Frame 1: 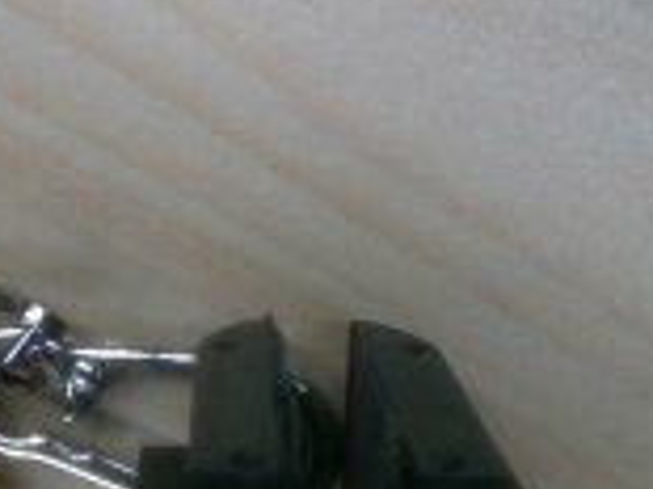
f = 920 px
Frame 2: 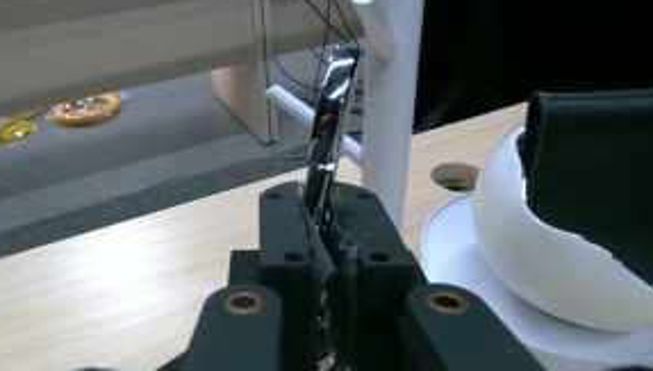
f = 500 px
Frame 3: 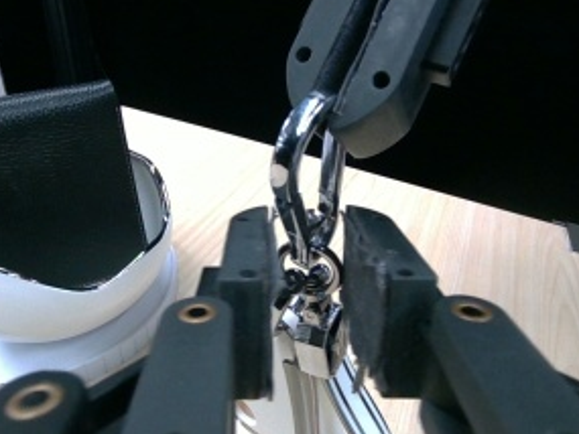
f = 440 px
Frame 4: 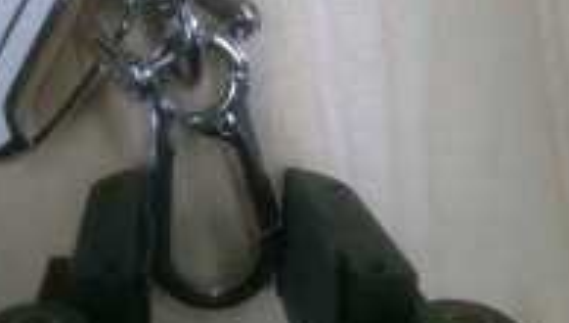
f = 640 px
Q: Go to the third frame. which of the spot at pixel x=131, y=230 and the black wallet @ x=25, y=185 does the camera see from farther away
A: the spot at pixel x=131, y=230
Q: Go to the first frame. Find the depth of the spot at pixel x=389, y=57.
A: around 11.4 cm
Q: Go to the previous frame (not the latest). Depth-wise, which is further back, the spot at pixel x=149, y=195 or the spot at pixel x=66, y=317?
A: the spot at pixel x=149, y=195
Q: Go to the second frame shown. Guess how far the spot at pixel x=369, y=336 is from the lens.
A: around 8.2 cm
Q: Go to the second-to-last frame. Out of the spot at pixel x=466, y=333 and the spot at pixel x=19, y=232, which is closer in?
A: the spot at pixel x=466, y=333
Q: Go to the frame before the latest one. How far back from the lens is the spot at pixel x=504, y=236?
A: around 40.8 cm
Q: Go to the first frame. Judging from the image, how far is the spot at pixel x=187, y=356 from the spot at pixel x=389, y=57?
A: around 4.4 cm
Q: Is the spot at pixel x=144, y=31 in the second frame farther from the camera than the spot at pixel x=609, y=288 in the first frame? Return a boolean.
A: true
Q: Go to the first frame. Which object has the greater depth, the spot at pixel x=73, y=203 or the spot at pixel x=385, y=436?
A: the spot at pixel x=73, y=203
